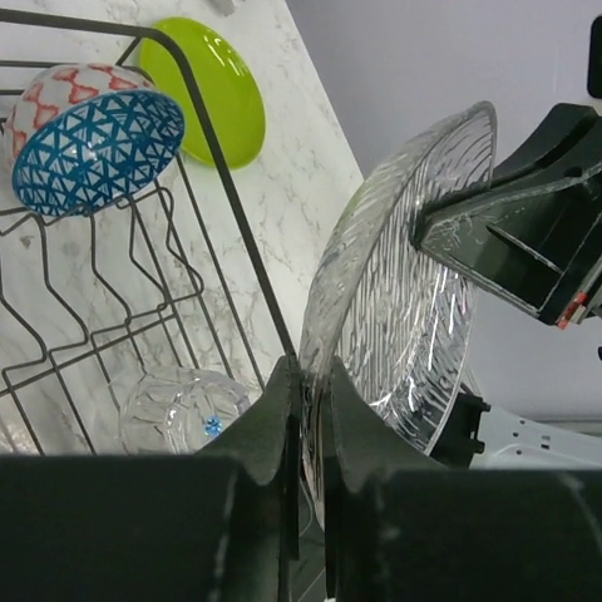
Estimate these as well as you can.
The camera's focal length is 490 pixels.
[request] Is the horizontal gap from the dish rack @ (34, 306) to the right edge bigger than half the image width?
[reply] yes
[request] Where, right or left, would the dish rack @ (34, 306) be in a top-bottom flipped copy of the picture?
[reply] left
